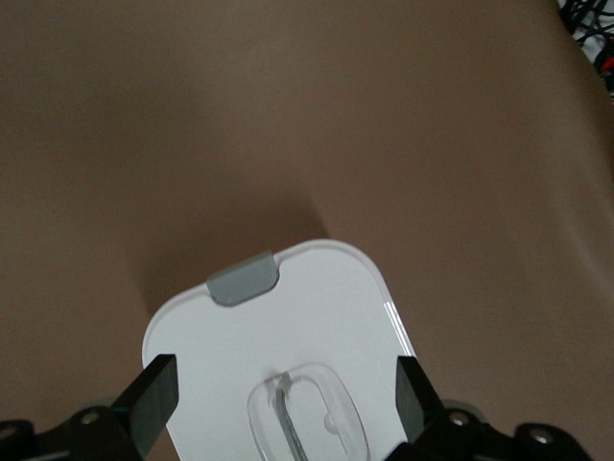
[INFO] closer: the surface at (x=493, y=37) or the surface at (x=340, y=280): The surface at (x=340, y=280).
[INFO] the surface at (x=46, y=102)–the surface at (x=493, y=37) distance: 60.9 cm.
[INFO] camera distance difference the surface at (x=441, y=54) vs the surface at (x=257, y=274): 17.2 cm.
[INFO] the surface at (x=583, y=133) camera distance: 51.6 cm.
[INFO] the surface at (x=451, y=376) distance from viewpoint: 50.4 cm.
[INFO] Euclidean the surface at (x=451, y=376)–the surface at (x=340, y=280): 27.6 cm.
[INFO] camera-to-surface at (x=46, y=102) distance: 48.3 cm.
